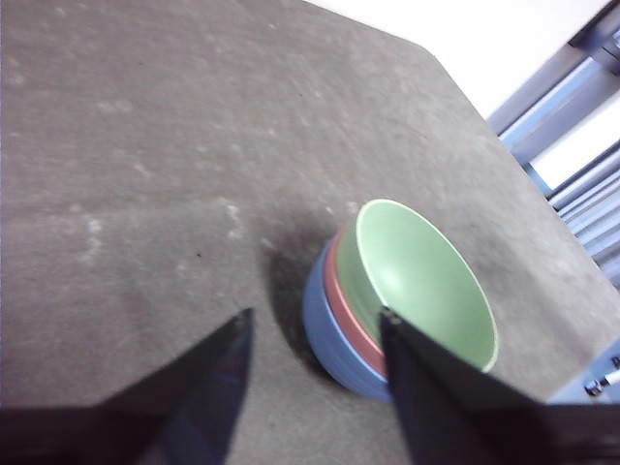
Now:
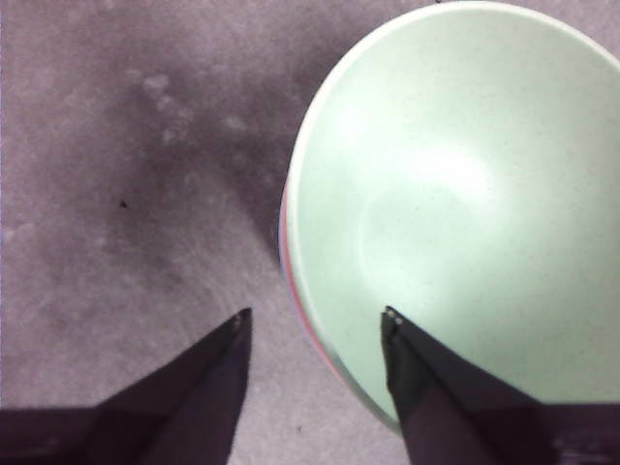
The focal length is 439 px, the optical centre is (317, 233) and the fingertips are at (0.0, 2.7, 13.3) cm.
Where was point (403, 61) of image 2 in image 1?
[373, 225]
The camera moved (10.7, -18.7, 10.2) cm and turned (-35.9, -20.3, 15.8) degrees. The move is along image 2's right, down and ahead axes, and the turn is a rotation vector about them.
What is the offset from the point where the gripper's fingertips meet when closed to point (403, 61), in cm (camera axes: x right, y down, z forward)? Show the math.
Same point in image 1: (373, 225)
Lens distortion: small
Corrected for the turn = (373, 225) rotated by (35.9, 20.3, -15.8) degrees = (537, -176)
Disparity in y = -176 - 61 = -237 px
Pixels from centre = -176 - 233 = -409 px
Depth = (focal length · move down - pixels from centre · move ahead) / disparity = (439 · (-18.7) - (-409) · 10.2) / (-237) = (-8209.3 - (-4171.8)) / (-237) = -4037.5 / (-237) = 17.0 cm
Right of the camera = (x - centre x) · depth / focal length = (403 - 317) · 17.0 / 439 = 3.3 cm
Down from the camera = (y - centre y) · depth / focal length = (61 - 233) · 17.0 / 439 = -6.7 cm
From the fingertips = (right, down, depth) - fingertips = (3.3, -6.7, 17.0) - (0.0, 2.7, 13.3) = (3.3, -9.4, 3.7) cm
If I closed now, would that point be between the fingertips? no
